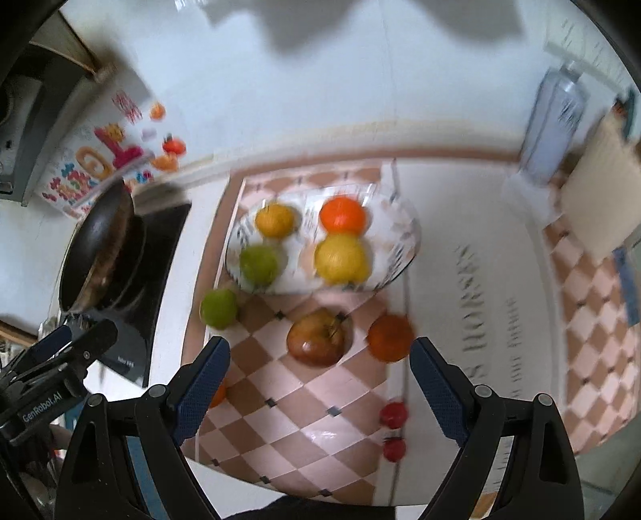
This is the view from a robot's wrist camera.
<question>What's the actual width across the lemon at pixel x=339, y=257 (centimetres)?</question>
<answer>I'd say 6.2 cm.</answer>
